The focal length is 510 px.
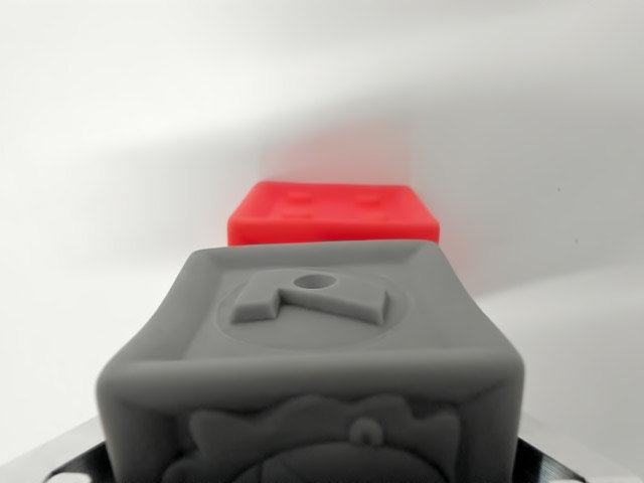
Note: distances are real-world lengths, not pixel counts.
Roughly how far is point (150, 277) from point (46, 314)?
4.3cm

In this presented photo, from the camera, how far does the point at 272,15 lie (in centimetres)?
16.3

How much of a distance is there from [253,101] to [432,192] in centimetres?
6.9

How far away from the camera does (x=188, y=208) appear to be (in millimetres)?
182

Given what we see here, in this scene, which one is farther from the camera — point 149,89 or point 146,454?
point 149,89

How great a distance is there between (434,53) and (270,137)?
60 mm

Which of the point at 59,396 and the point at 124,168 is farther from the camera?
the point at 59,396

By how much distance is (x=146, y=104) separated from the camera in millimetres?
171

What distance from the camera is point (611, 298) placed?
19.0cm

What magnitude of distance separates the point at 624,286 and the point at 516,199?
0.054 metres

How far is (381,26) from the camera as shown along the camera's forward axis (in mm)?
163

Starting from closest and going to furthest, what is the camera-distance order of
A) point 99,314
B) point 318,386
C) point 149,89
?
point 318,386, point 149,89, point 99,314

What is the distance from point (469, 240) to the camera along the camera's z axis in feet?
0.605

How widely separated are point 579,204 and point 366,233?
0.310ft

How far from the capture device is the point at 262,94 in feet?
0.557

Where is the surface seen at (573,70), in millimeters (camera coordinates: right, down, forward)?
(79, -56, 167)

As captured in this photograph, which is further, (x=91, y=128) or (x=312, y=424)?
(x=91, y=128)

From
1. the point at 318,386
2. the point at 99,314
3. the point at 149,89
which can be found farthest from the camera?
the point at 99,314

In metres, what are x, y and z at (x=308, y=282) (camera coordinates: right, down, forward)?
(-0.004, 0.007, 0.094)

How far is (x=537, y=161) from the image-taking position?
17.6 cm

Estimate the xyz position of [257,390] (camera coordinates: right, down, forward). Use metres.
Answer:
(-0.010, 0.020, 0.069)

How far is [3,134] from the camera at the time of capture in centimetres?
17.5

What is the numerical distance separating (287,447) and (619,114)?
15.9 centimetres
